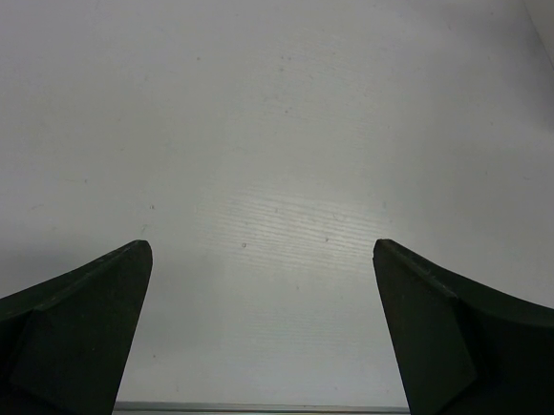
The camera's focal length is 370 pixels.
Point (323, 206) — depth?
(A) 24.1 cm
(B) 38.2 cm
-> B
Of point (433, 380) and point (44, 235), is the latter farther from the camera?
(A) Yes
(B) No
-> A
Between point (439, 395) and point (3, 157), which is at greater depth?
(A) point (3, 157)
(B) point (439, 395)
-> A
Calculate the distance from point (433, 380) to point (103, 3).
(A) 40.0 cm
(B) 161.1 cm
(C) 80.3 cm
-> A
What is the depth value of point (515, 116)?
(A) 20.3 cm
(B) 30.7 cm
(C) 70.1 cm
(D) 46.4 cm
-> D
